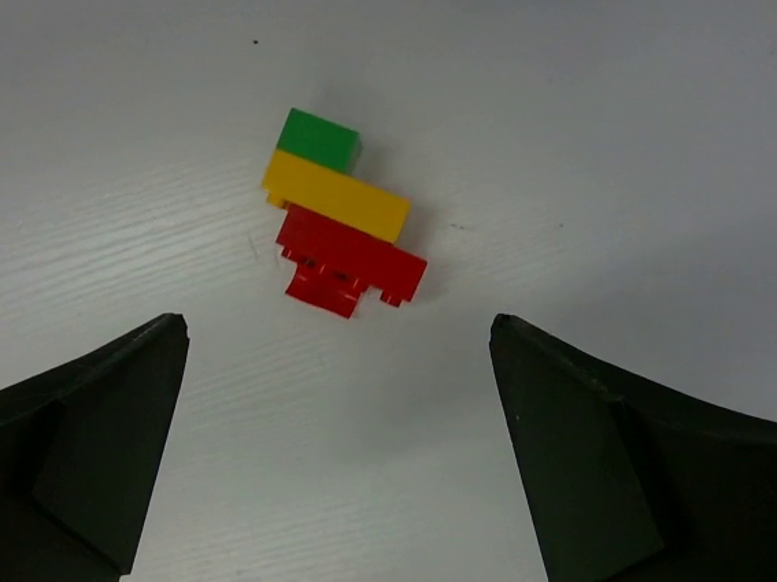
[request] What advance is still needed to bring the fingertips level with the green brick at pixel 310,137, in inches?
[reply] 4.2 inches ahead.
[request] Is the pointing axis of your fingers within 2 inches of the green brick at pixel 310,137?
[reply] yes
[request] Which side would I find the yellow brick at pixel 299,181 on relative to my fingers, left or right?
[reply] Easy: left.
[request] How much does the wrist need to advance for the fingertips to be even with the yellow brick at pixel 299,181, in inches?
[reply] 3.6 inches forward.
